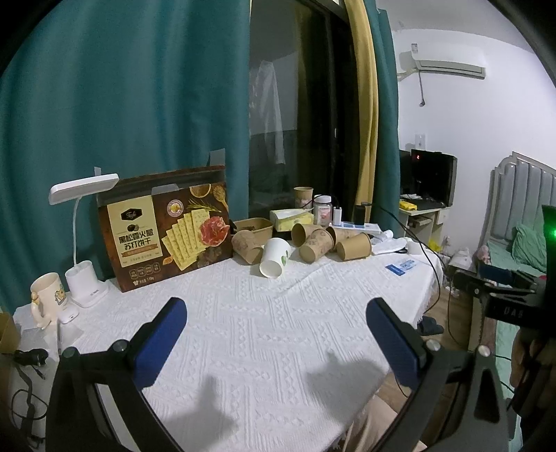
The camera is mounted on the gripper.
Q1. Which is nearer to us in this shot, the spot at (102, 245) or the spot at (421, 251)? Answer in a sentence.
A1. The spot at (102, 245) is in front.

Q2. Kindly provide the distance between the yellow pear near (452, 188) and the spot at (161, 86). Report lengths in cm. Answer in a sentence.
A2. This image doesn't seem to have a yellow pear in it.

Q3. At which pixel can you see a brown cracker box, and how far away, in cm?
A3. (167, 236), 46.8 centimeters

